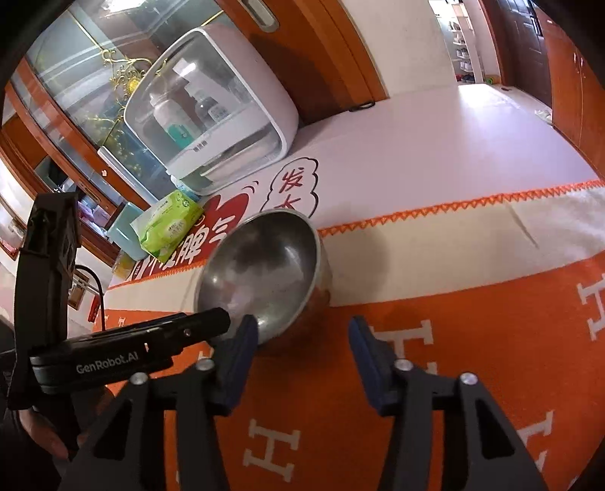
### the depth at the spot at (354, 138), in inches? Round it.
12 inches

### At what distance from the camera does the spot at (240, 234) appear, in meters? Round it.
0.19 meters

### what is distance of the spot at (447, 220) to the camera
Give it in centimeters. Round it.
16 centimeters

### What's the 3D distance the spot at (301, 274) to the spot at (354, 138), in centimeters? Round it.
24 centimeters

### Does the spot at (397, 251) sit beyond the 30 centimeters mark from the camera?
no

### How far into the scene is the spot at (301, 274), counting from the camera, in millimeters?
176 millimeters

